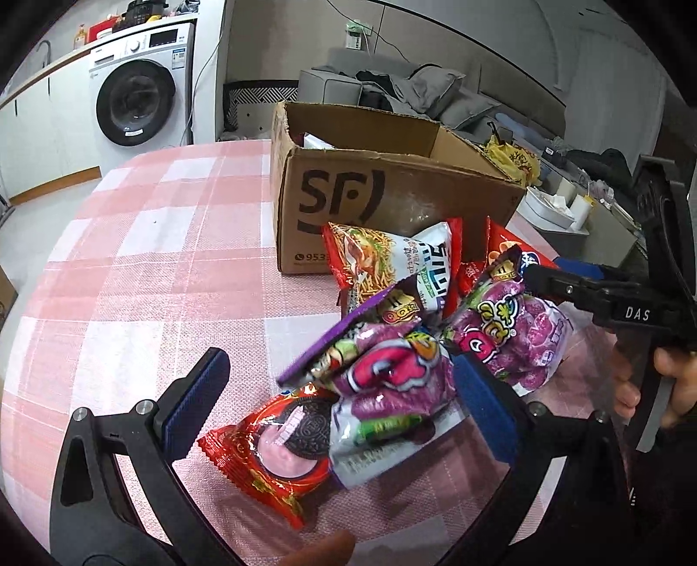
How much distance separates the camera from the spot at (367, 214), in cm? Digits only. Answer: 22.1
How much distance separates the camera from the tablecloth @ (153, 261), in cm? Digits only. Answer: 24.3
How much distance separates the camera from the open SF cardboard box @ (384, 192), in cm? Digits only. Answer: 20.9
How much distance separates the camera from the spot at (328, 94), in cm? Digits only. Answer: 118.8
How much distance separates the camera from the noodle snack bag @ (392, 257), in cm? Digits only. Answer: 20.3
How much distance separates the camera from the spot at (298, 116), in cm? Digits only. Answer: 31.4
